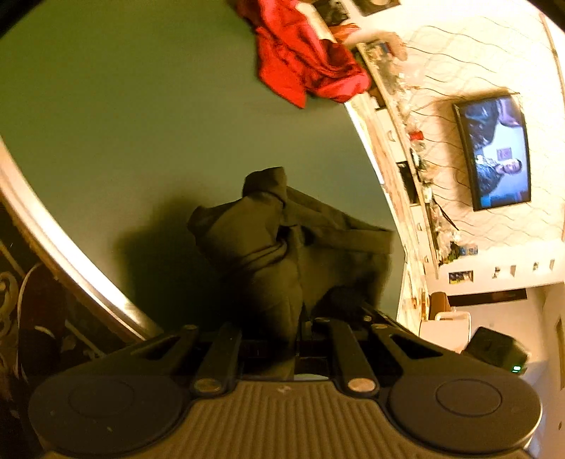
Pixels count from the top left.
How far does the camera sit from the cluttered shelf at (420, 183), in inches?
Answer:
80.8 inches from the camera.
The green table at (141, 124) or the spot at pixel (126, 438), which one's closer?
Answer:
the spot at pixel (126, 438)
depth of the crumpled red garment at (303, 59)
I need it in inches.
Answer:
Looks like 13.2 inches.
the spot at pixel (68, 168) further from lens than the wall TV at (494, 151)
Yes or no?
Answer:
no
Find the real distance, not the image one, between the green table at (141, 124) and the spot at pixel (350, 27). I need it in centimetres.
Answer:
Straight line: 176.1 centimetres.
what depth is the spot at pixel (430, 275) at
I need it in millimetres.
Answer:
Its depth is about 2844 millimetres.
